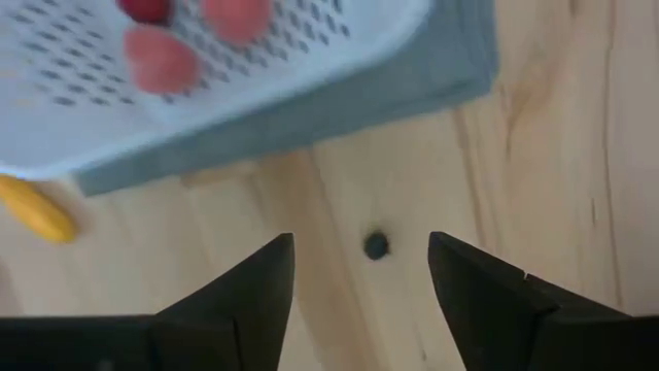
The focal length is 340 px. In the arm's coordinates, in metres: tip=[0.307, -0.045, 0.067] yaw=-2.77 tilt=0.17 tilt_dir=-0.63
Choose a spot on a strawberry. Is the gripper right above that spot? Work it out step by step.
Strawberry: at (154, 14)
Spot straight below the gripper: (362, 189)
Error right in the picture ≈ -0.101 m
Error up in the picture ≈ 0.088 m
Picture right, in the arm's axes = (cos(yaw), sin(yaw)) = (cos(-2.77), sin(-2.77)) = (-0.932, -0.363)
Picture up, in the arm's axes = (-sin(yaw), cos(yaw)) = (0.363, -0.932)
Move = error right * picture right + error up * picture up = -0.101 * (-0.932, -0.363) + 0.088 * (0.363, -0.932) = (0.126, -0.045) m
Target = tip + move = (0.307, -0.045) + (0.126, -0.045) = (0.433, -0.090) m
Distance to move = sqrt(0.126^2 + (-0.045)^2) = 0.134 m
Lined up (within 0.02 m)? 0.134 >= 0.02, so no
